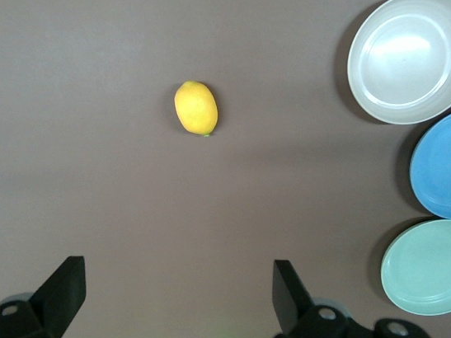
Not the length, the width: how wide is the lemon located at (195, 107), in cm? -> The physical width of the lemon located at (195, 107) comes out to 6.2cm.
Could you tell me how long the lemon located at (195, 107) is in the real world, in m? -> At its longest, the lemon located at (195, 107) measures roughly 0.088m.
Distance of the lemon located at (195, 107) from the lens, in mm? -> The lemon located at (195, 107) is at a depth of 481mm.
